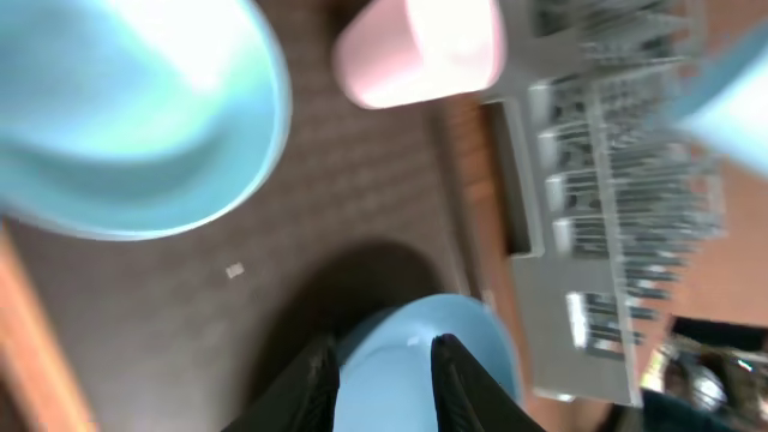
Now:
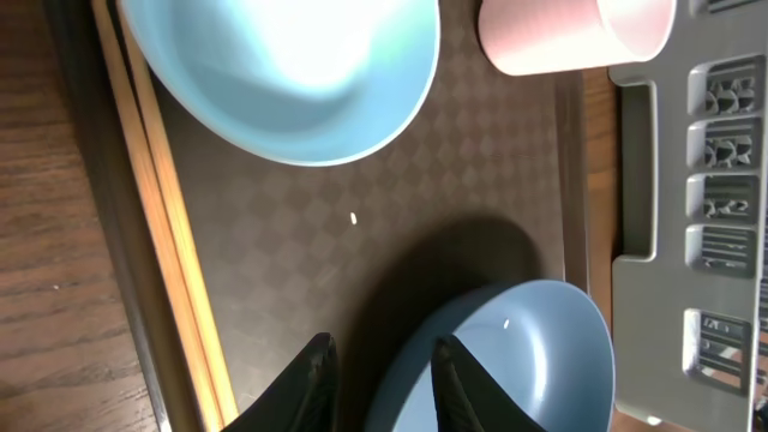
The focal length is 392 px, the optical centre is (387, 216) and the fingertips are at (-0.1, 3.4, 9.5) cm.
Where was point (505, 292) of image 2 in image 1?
[397, 312]
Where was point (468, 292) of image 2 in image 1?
[367, 317]
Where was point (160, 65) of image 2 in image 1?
out of view
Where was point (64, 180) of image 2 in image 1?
out of view
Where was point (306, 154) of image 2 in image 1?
[171, 219]
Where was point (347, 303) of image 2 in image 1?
[243, 354]
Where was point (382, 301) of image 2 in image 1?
[280, 345]
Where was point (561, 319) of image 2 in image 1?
[457, 327]
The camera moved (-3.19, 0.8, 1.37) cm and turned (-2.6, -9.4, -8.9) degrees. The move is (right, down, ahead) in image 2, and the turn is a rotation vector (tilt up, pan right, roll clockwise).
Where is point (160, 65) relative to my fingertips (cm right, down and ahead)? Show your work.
Same point in image 1: out of view, so can't triangulate
Estimated depth ~ 12.3 cm
Right of the camera = (x - centre x) * depth / focal length = (160 - 387) * 12.3 / 392 = -7.1 cm
Down from the camera = (y - centre y) * depth / focal length = (65 - 216) * 12.3 / 392 = -4.7 cm
From the fingertips = (right, down, depth) - fingertips = (-7.1, -4.7, 12.3) - (-0.1, 3.4, 9.5) = (-7.0, -8.1, 2.8) cm
If I closed now, would that point be between the fingertips? no
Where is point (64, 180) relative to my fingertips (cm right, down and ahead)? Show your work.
Same point in image 1: out of view, so can't triangulate
Estimated depth ~ 14.8 cm
Right of the camera ~ -12.4 cm
Down from the camera ~ -1.4 cm
From the fingertips = (right, down, depth) - fingertips = (-12.4, -1.4, 14.8) - (-0.1, 3.4, 9.5) = (-12.3, -4.8, 5.3) cm
If I closed now, would that point be between the fingertips? no
